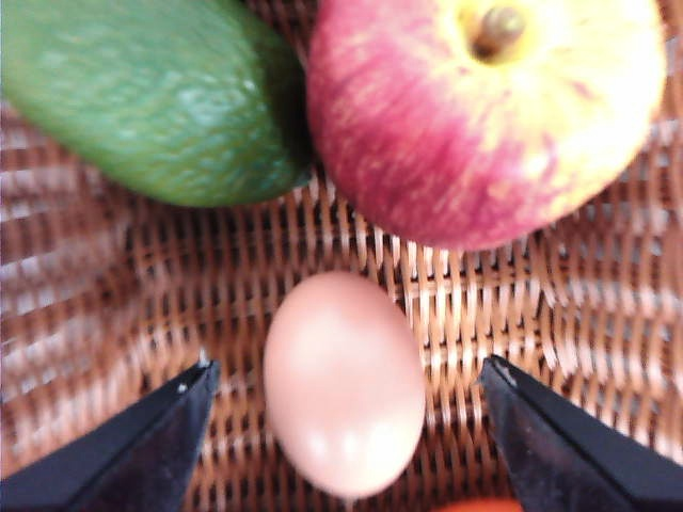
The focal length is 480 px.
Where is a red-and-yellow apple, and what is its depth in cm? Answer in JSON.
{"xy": [486, 112], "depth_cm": 7.9}
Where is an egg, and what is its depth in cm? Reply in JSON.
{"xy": [344, 382], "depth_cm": 11.7}
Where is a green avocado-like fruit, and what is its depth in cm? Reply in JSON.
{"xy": [151, 101], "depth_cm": 9.5}
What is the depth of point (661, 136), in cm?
11.6
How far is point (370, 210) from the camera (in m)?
0.10
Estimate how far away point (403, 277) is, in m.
0.15
